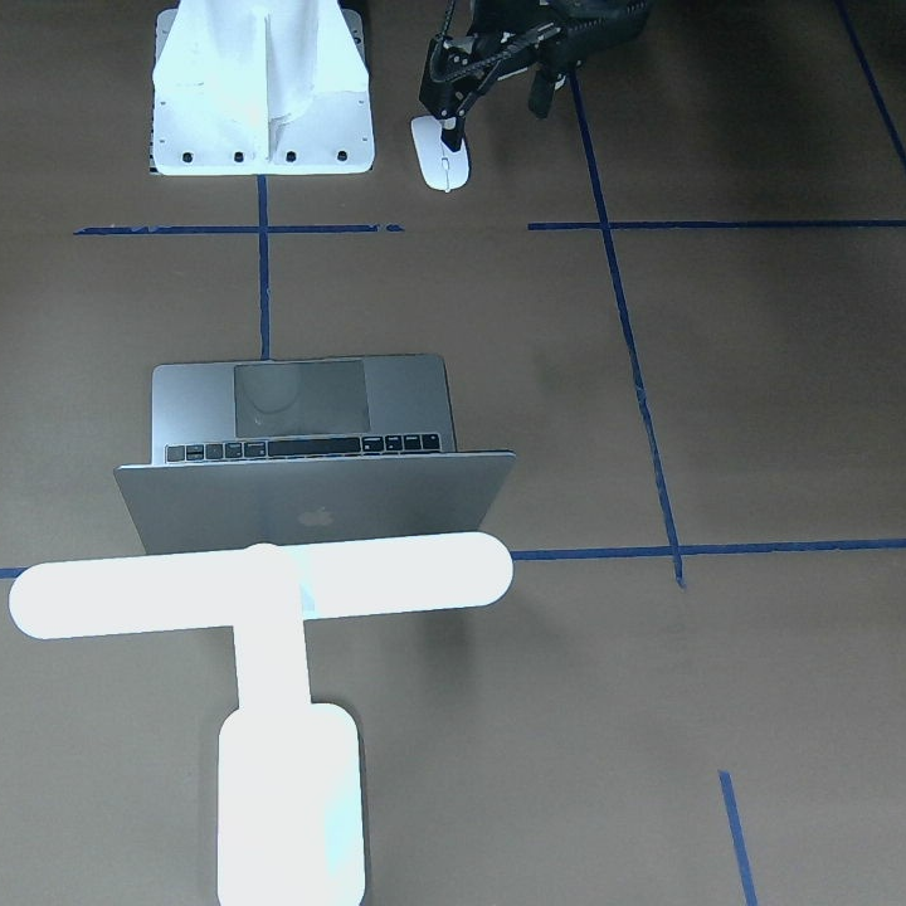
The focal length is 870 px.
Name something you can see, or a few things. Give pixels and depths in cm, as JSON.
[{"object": "grey laptop", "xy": [281, 451], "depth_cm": 87.7}, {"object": "white desk lamp", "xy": [291, 809], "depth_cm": 42.7}, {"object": "blue tape line", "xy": [264, 283], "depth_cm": 96.5}]
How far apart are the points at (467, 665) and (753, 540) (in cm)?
32.2
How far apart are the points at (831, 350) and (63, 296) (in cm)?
85.2
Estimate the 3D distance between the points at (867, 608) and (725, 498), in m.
0.164
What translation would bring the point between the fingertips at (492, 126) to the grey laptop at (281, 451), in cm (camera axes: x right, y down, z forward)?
-19.2, 28.5, 11.0
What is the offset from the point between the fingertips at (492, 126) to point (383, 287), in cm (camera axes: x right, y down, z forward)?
-8.3, 10.1, 20.6
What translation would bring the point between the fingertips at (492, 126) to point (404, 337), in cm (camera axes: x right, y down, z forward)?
-6.2, 16.1, 18.2
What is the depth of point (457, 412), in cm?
91.1
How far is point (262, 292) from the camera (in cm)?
96.3
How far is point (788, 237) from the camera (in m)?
1.025
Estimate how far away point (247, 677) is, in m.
0.443
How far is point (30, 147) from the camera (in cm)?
103.1
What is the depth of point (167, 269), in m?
0.973
